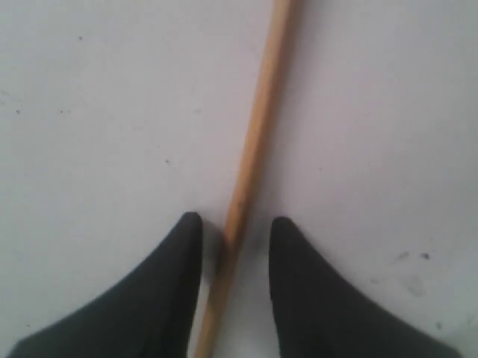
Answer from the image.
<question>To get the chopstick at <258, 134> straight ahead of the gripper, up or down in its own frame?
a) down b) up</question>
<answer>b)</answer>
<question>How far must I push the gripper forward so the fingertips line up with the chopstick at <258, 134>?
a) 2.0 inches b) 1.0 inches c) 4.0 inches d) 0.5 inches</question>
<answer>d)</answer>
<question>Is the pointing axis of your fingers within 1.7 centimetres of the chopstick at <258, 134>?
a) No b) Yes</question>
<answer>a)</answer>
